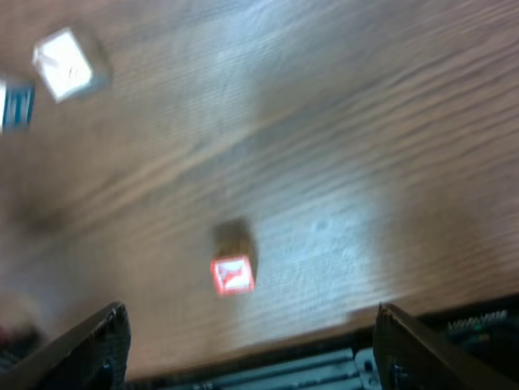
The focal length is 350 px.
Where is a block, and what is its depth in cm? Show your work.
Location: (69, 60)
Opposite edges: (42, 78), (100, 48)
Span in pixels = √((100 - 42)² + (78 - 48)²) = 65 px
Actual span ≈ 4.4 cm
Depth = focal length · actual span / span in pixels = 350 · 4.4 / 65 = 23.7 cm
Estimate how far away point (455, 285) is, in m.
0.291
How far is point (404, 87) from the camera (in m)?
0.240
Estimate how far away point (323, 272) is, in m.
0.296
